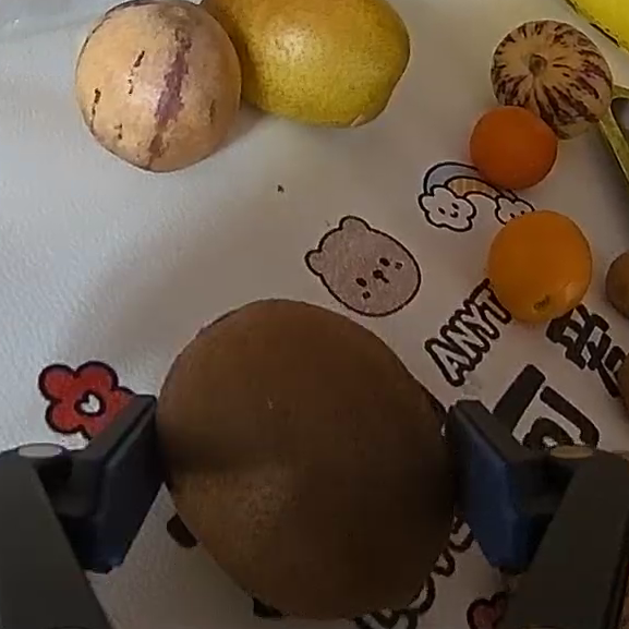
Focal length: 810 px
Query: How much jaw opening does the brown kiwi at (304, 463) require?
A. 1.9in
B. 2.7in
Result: A
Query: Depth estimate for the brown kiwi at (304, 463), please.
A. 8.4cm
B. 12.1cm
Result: B
